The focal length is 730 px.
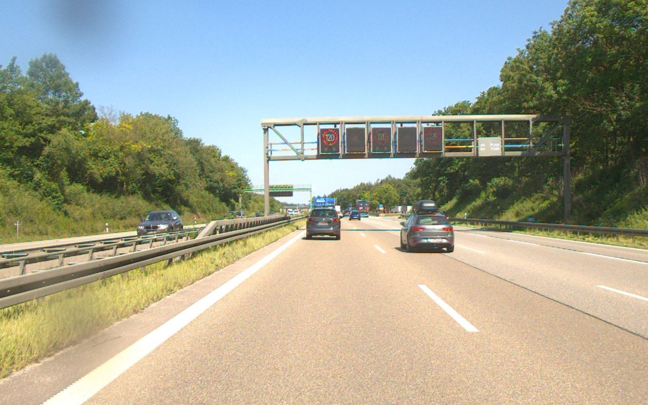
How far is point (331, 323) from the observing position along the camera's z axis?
9.98 m

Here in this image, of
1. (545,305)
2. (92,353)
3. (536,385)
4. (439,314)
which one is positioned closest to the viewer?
(536,385)

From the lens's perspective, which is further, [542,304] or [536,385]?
[542,304]

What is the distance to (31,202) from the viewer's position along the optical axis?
7034 cm

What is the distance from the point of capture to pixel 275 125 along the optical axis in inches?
2189

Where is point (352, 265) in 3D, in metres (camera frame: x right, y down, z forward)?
(0.80, 1.66, 20.38)

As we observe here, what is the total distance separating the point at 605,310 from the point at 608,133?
50.8 m

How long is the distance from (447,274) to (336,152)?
36.9 meters

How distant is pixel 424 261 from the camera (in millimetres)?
21884

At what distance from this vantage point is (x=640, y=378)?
665 centimetres

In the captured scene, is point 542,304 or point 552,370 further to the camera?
point 542,304

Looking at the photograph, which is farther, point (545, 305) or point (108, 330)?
point (545, 305)

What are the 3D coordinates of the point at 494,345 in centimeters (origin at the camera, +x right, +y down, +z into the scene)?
(194, 155, 826)

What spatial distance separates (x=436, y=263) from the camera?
68.3 ft

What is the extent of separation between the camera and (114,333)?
9.09 m

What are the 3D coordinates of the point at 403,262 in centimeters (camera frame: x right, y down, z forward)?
(230, 167, 2121)

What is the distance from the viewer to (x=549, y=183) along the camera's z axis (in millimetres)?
70988

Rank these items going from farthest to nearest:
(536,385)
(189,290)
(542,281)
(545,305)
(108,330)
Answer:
(542,281) > (189,290) > (545,305) > (108,330) > (536,385)

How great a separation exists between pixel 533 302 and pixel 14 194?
6561cm

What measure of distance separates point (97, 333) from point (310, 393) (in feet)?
12.3

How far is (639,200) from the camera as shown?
46424 mm

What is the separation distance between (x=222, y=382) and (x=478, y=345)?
124 inches

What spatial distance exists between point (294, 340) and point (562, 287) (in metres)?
7.63
